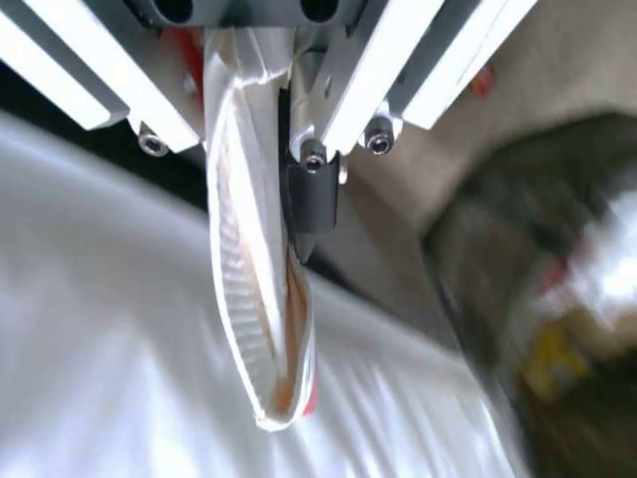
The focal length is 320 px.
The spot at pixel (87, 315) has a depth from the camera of 22.9 cm.
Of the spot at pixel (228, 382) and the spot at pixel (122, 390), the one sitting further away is the spot at pixel (228, 382).
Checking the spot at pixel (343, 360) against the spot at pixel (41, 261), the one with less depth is the spot at pixel (41, 261).
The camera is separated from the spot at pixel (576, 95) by 54.6 cm.
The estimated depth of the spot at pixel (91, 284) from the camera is 23.5 cm.
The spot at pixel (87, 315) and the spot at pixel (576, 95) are 72.1 cm apart.
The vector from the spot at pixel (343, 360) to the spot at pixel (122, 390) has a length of 22.4 cm.
